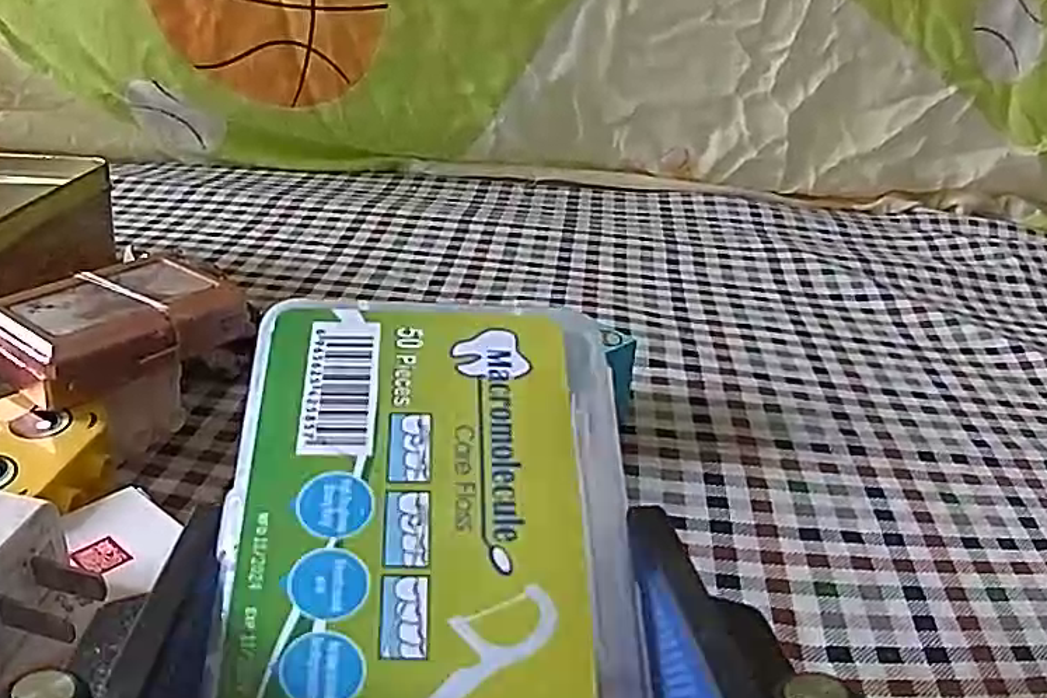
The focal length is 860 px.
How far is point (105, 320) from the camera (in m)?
0.222
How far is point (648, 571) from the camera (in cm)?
9.8
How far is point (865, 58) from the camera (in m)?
0.470
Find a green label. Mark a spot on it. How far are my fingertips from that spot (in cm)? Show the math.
Where the fingertips would meet: at (430, 539), depth ≈ 12.9 cm
Green label: at (409, 606), depth ≈ 9.4 cm
Forward = object depth - fingertip depth = 9.4 - 12.9 = -3.5 cm
Right of the fingertips ≈ -0.3 cm
Down from the fingertips ≈ -0.2 cm
Total distance = sqrt(forward^2 + right^2 + down^2) = sqrt((-3.5)^2 + (-0.3)^2 + (-0.2)^2) = 3.5 cm
